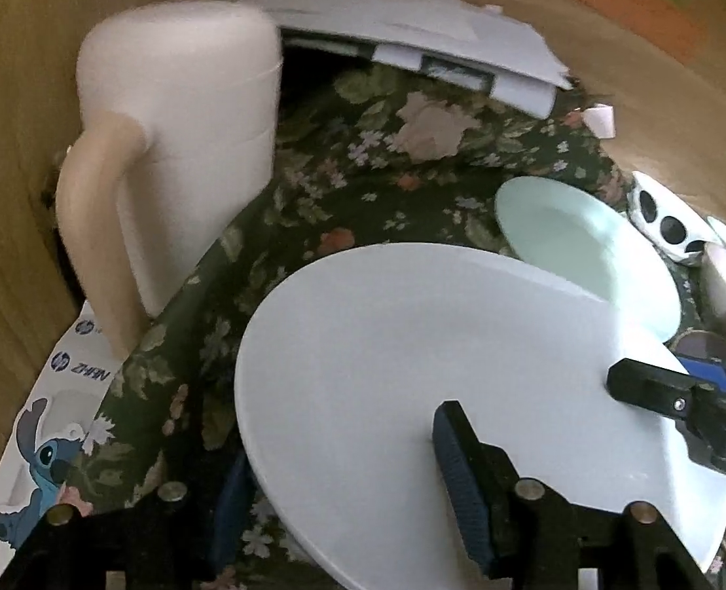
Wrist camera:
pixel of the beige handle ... (93, 205)
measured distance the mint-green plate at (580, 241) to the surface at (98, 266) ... 33.9 centimeters
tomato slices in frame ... no
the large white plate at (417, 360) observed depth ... 14.7 centimeters
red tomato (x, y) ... can't see any red tomato
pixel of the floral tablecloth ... (351, 183)
